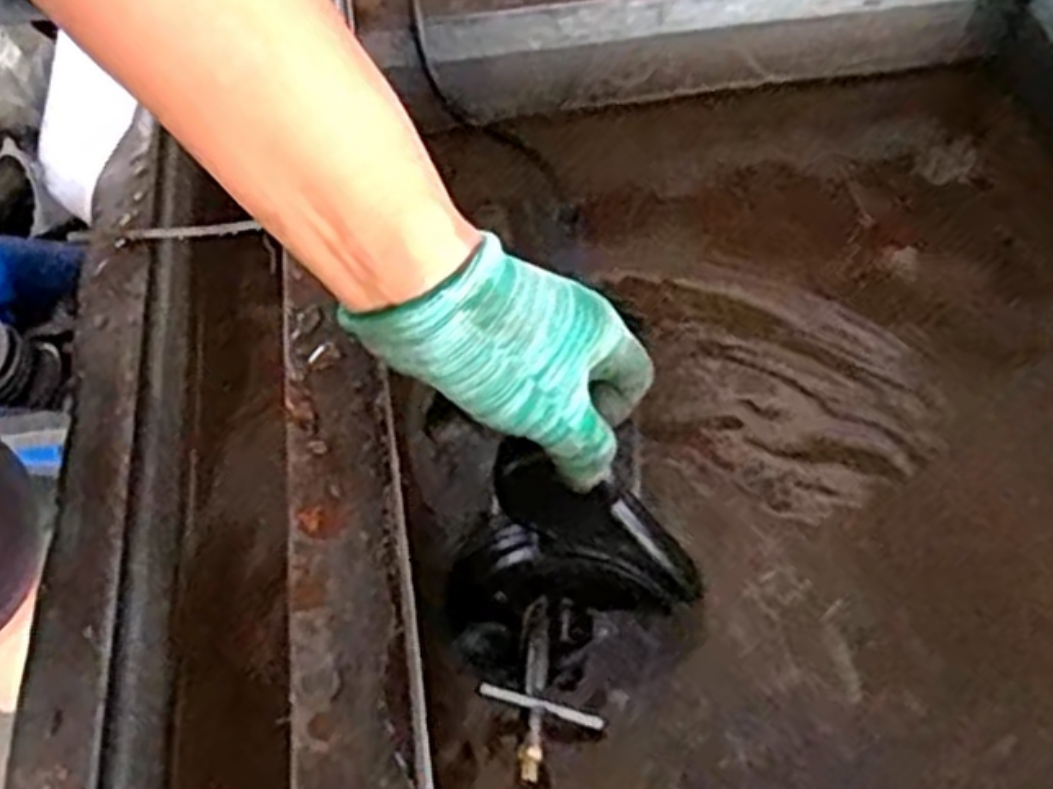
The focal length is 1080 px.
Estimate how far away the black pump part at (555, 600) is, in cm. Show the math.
Edges: (530, 443), (530, 788)
Real size ≈ 15.9 cm
Size in the image = 788 − 443 = 345 px
Distance = focal length × real size / size in the image = 1080 × 15.9 / 345 = 49.8 cm
